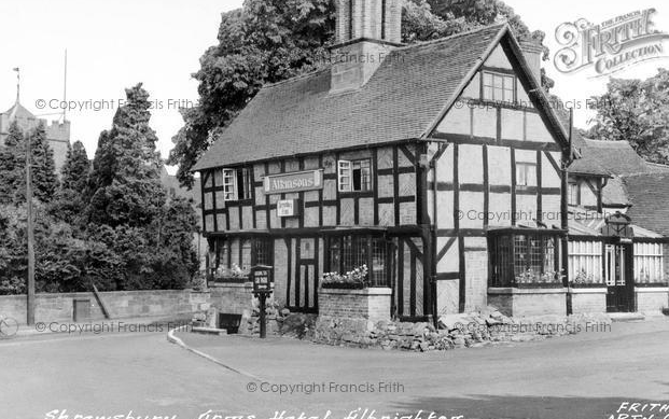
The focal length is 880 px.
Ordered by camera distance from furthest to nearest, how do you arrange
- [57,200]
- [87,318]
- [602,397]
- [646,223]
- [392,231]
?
[57,200] > [87,318] > [646,223] > [392,231] > [602,397]

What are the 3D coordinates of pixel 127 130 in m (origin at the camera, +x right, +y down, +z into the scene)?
(-10.13, -3.85, 42.91)

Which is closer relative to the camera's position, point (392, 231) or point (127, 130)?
point (392, 231)

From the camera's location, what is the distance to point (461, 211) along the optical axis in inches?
954

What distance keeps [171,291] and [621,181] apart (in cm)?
2134

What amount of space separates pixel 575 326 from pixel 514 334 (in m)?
2.36

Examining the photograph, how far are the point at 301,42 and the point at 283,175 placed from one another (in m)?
11.3

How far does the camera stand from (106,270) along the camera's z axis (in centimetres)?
4198

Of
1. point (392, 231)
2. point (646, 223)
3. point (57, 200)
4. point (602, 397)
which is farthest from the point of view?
point (57, 200)

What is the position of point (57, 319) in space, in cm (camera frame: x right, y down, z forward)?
(-1187, 471, 3749)

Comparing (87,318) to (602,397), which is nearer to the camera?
(602,397)

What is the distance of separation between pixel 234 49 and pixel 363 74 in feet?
35.8

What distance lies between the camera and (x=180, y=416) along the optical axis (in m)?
12.8

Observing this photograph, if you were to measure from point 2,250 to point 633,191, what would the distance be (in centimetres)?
2608

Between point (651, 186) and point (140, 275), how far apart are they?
78.6 ft

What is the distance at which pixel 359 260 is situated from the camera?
2449 cm

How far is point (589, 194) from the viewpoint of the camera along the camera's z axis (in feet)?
105

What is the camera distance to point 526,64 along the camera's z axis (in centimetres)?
2529

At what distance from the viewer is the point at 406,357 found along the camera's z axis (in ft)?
68.0

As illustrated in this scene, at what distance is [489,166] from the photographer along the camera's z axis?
24.9m

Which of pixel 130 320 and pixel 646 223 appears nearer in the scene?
pixel 646 223

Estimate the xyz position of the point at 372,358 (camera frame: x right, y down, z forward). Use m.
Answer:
(0.88, 3.48, 20.54)

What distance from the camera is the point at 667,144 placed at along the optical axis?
4692 centimetres
